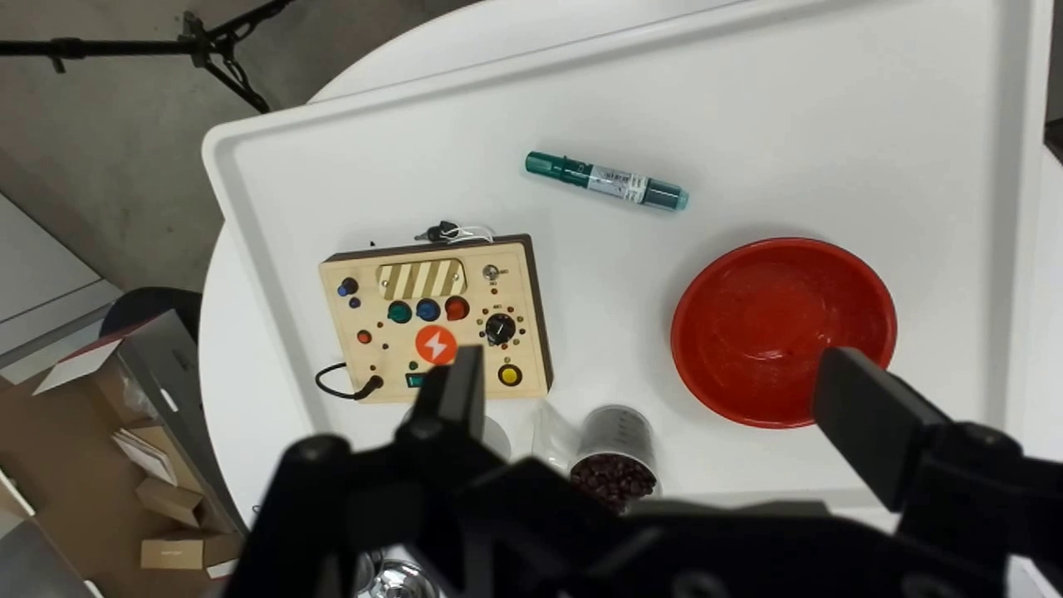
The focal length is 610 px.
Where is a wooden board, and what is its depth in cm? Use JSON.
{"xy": [418, 279], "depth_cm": 53.7}
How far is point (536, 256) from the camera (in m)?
0.540
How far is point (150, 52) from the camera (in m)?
1.243
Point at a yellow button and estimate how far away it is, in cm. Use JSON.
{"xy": [511, 376], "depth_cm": 56.0}
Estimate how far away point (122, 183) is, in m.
1.752
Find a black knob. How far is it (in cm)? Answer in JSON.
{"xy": [500, 329], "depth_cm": 54.0}
